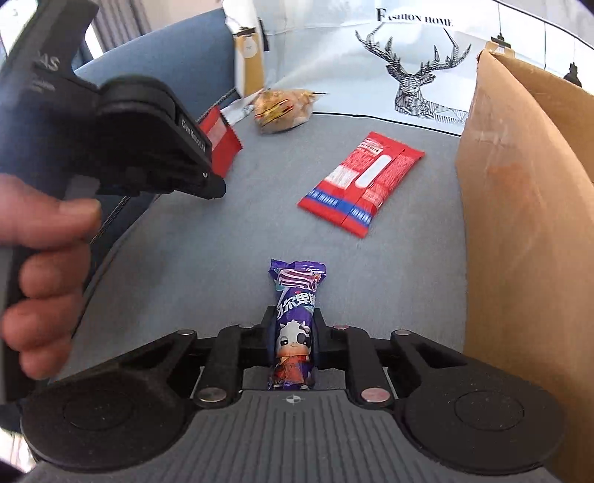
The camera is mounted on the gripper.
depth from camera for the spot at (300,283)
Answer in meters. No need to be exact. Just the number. 0.14
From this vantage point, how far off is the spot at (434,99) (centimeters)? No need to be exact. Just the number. 33
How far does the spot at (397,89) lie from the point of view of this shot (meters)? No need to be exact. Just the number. 0.36
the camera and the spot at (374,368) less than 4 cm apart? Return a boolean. false
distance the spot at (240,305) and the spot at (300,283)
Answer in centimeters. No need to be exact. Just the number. 6
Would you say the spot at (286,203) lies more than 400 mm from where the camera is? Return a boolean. false
